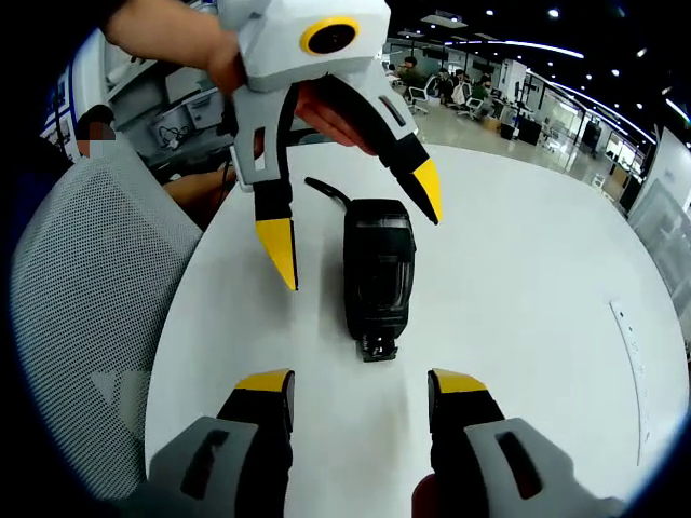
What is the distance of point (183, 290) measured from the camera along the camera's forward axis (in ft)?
0.646

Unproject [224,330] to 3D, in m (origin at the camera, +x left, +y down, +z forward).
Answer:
(0.114, 0.057, 0.171)

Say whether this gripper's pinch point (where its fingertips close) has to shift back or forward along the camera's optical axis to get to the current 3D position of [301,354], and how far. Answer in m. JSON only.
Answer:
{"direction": "forward", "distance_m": 0.036}

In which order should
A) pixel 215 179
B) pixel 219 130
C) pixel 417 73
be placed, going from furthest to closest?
pixel 417 73 → pixel 219 130 → pixel 215 179

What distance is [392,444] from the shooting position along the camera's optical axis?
116 mm

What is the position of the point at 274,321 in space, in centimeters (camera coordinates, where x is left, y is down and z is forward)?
(6.7, 4.7, 17.9)

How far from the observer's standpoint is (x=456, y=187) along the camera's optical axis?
31.9 centimetres

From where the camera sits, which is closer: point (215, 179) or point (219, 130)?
point (215, 179)

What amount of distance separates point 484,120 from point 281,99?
493.8 centimetres

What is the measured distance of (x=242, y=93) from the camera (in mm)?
88

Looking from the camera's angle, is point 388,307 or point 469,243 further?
point 469,243

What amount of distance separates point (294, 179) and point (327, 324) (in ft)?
0.822

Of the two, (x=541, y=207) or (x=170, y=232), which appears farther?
(x=541, y=207)

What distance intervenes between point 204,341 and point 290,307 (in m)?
0.088

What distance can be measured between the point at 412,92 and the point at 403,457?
182.88 inches

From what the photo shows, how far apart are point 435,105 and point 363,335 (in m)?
5.754

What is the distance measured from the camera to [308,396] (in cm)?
14.0

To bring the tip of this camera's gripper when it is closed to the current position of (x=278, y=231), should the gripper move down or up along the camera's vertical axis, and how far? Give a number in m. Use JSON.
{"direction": "up", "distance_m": 0.081}

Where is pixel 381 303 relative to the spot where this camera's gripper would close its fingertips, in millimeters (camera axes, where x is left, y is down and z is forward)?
(-13, -38, 16)

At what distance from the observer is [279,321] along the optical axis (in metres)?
0.180

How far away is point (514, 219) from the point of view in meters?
0.270

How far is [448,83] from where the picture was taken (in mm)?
3577

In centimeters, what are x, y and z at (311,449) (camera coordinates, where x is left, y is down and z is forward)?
(2.9, 12.2, 11.4)

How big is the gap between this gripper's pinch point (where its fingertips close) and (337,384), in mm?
35

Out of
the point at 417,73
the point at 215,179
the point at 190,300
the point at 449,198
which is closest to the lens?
the point at 190,300

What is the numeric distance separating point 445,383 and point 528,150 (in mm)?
4556

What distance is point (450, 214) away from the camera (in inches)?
10.69
